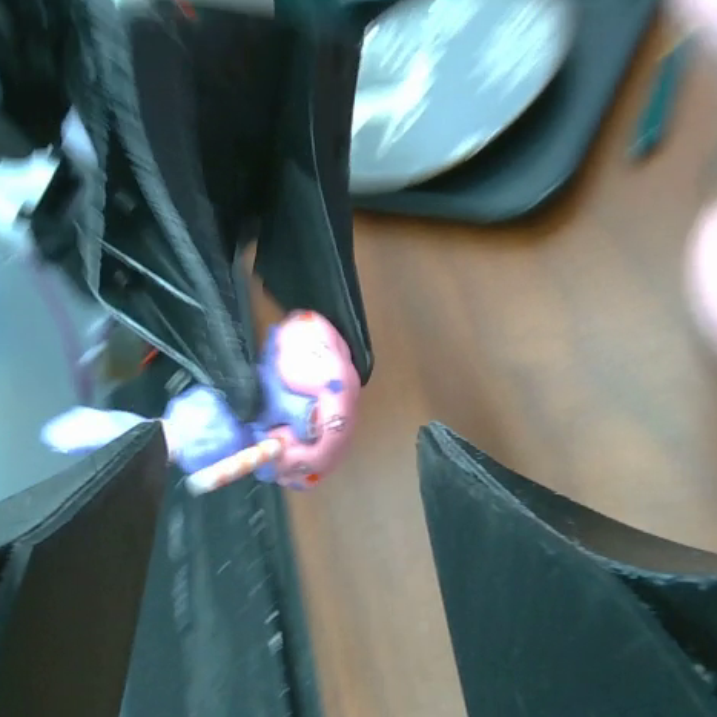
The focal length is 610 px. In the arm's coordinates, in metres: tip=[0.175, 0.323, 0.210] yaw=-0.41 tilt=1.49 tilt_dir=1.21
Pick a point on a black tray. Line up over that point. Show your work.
Black tray: pixel (521, 171)
Where the gripper would land: (506, 595)
Error right in the image ≈ 0.063 m
Error up in the image ≈ 0.262 m
Image right, in the arm's axes = (cos(yaw), sin(yaw)) = (cos(-0.41), sin(-0.41)) = (0.917, -0.399)
Image up, in the arm's axes = (-sin(yaw), cos(yaw)) = (0.399, 0.917)
Move = error right * image right + error up * image up = 0.063 * (0.917, -0.399) + 0.262 * (0.399, 0.917) = (0.162, 0.215) m
Goal = tip + move = (0.175, 0.323) + (0.162, 0.215) = (0.337, 0.538) m
Distance to move = sqrt(0.162^2 + 0.215^2) = 0.269 m
Lined up already (within 0.02 m)? 0.269 >= 0.02, so no
